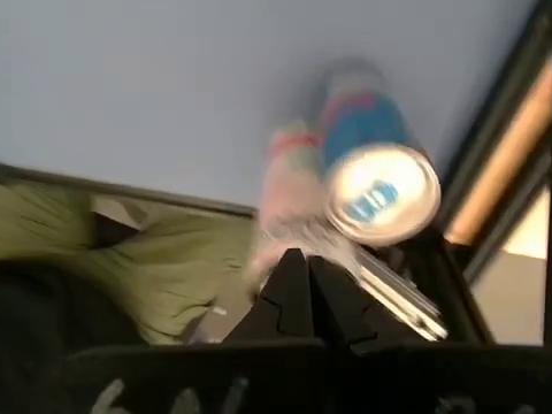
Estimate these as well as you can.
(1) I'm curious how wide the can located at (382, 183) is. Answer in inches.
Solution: Around 1.6 in, I'd say.
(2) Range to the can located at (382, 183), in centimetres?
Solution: Roughly 16.9 cm.
